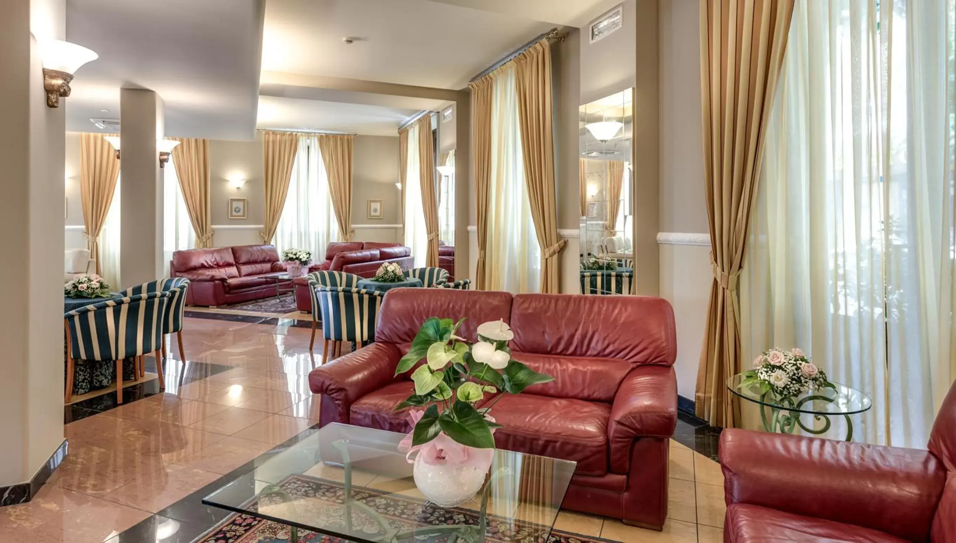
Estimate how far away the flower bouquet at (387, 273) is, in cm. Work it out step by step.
Opposite edges: (373, 276), (406, 277)
Real span: about 37.3 cm
Apparent span = sqrt((406 - 373)^2 + (277 - 276)^2) = 33 px
Focal length: about 570 px
Depth = focal length * real span / apparent span = 570 * 37.3 / 33 = 644.3 cm
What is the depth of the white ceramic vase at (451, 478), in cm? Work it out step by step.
Opposite edges: (412, 467), (488, 471)
Real span: about 23.7 cm
Apparent span = sqrt((488 - 412)^2 + (471 - 467)^2) = 76 px
Depth = focal length * real span / apparent span = 570 * 23.7 / 76 = 177.8 cm
